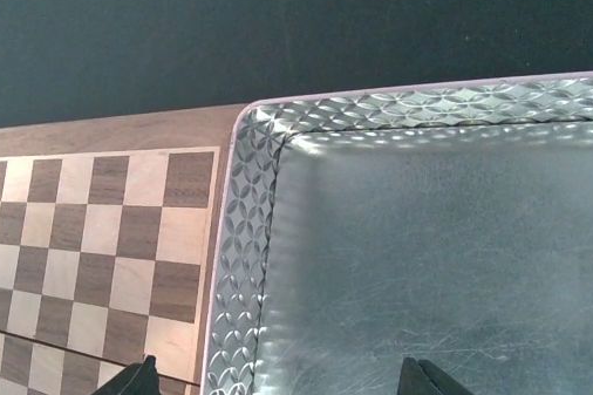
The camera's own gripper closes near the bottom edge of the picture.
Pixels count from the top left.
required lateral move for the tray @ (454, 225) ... Right
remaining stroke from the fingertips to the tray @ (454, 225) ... 10.8cm
